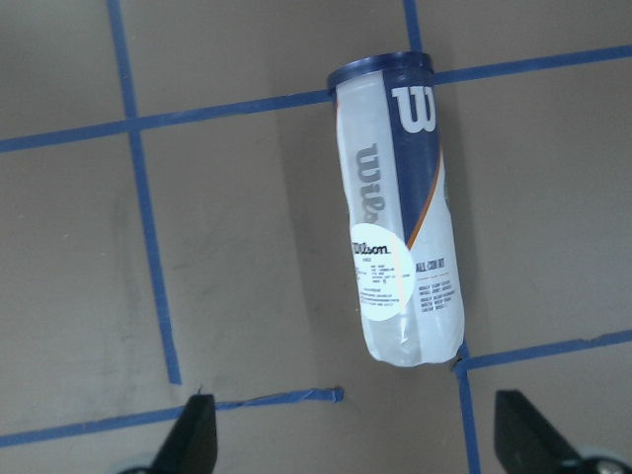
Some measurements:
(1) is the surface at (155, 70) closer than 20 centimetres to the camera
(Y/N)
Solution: N
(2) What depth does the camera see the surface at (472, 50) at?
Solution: 37.4 centimetres
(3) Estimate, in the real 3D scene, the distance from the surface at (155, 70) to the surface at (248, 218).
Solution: 13.9 centimetres
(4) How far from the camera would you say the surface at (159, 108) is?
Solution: 36.8 centimetres
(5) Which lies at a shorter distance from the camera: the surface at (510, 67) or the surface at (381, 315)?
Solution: the surface at (381, 315)
